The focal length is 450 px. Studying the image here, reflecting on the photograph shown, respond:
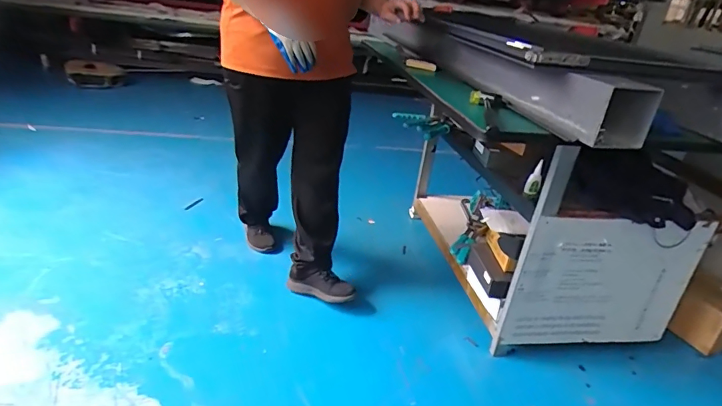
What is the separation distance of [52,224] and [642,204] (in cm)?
190.5

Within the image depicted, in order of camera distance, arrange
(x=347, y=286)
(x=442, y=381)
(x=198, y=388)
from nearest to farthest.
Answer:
(x=198, y=388) < (x=442, y=381) < (x=347, y=286)

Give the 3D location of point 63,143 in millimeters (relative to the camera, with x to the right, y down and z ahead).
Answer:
(-1388, -275, 2105)

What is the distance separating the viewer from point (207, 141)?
98.76 inches

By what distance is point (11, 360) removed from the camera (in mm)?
1129

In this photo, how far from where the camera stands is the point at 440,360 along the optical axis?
1.35 meters

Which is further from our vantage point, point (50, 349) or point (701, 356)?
point (701, 356)

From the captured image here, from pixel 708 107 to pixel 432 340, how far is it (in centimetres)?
94.5

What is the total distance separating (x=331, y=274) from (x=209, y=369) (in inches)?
17.94

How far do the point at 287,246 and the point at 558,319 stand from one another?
96.7 centimetres

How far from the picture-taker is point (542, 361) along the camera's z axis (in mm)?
1367

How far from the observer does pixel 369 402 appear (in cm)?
117.1

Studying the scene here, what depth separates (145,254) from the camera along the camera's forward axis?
1533 mm

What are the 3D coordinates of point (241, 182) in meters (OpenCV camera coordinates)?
(-0.439, -0.075, 1.659)

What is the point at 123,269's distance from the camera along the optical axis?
144.0 centimetres

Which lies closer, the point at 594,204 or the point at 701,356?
the point at 594,204

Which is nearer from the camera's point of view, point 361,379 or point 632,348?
point 361,379

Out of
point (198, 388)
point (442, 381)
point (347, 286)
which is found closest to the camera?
point (198, 388)

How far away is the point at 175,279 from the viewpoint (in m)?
1.47

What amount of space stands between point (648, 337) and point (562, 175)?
2.369 ft

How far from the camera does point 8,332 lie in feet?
3.86

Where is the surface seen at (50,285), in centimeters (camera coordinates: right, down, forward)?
(-92.0, 24.4, 134.0)

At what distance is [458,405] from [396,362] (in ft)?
0.66
